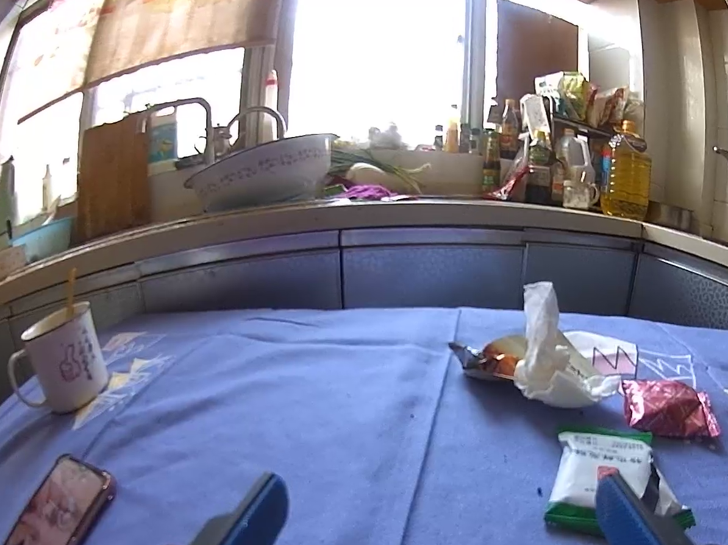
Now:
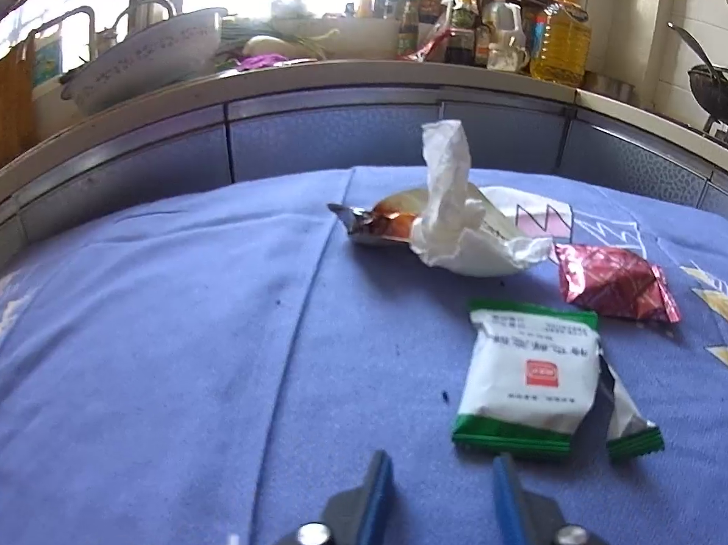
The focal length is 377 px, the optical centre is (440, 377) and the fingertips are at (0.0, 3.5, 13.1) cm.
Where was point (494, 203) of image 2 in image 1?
[576, 347]
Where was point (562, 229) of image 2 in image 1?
[629, 367]
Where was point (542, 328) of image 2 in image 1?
[610, 445]
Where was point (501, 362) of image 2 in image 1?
[580, 467]
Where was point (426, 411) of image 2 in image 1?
[526, 500]
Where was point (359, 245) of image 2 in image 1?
[472, 378]
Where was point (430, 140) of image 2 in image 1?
[530, 298]
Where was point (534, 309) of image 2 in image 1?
[605, 431]
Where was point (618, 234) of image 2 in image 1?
[674, 367]
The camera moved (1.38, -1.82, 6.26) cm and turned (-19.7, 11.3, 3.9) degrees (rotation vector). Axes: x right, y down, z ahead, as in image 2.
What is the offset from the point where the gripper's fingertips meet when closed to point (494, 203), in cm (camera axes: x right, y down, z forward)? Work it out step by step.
Match in image 1: (576, 347)
Lens distortion: too large to triangulate
Depth ≈ 26.7 cm
Right of the camera ≈ 4.1 cm
Down from the camera ≈ -13.5 cm
From the fingertips = (right, down, depth) - fingertips = (4.1, -13.5, 26.7) - (0.0, 3.5, 13.1) = (4.1, -17.0, 13.6) cm
Between the fingers? no
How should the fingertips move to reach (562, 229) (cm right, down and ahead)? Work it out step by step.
Match in image 1: (629, 367)
Lens distortion: too large to triangulate
Depth ≈ 24.8 cm
Right of the camera ≈ 8.8 cm
Down from the camera ≈ -10.7 cm
From the fingertips = (right, down, depth) - fingertips = (8.8, -10.7, 24.8) - (0.0, 3.5, 13.1) = (8.8, -14.2, 11.7) cm
Between the fingers? no
